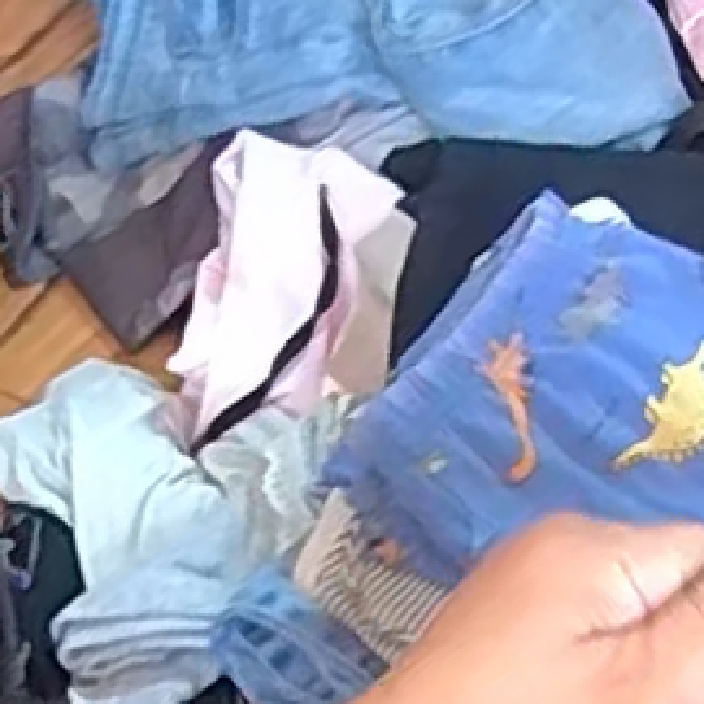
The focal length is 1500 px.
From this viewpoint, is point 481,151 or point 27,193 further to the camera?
point 27,193

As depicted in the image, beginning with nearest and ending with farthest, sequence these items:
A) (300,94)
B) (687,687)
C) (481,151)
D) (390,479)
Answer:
(687,687) < (390,479) < (481,151) < (300,94)

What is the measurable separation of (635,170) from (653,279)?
0.201 m

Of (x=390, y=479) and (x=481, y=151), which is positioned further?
(x=481, y=151)

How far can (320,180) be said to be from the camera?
823mm

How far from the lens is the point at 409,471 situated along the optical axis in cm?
53.4

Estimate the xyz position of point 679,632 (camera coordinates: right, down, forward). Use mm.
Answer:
(66, 56, 303)

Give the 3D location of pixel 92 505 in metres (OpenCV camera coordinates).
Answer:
(-0.127, 0.075, 0.738)

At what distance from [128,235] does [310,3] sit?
18.5 centimetres

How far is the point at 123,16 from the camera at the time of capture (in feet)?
3.236

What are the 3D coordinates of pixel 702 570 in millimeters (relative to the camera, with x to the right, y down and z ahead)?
(74, 46, 315)

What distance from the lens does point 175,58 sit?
0.967 m

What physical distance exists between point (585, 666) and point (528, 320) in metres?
0.273

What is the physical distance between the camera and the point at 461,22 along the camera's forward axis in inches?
32.57

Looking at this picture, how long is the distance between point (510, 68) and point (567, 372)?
12.58 inches

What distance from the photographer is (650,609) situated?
1.013 feet

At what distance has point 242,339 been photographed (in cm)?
78.2

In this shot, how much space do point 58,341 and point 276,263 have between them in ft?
0.585

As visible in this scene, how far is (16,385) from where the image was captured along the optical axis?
88.6 centimetres

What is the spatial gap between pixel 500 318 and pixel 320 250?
26.4cm

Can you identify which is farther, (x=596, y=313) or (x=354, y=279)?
(x=354, y=279)

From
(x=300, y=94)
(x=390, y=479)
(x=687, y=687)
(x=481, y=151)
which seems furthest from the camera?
(x=300, y=94)

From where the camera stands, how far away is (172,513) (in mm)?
731
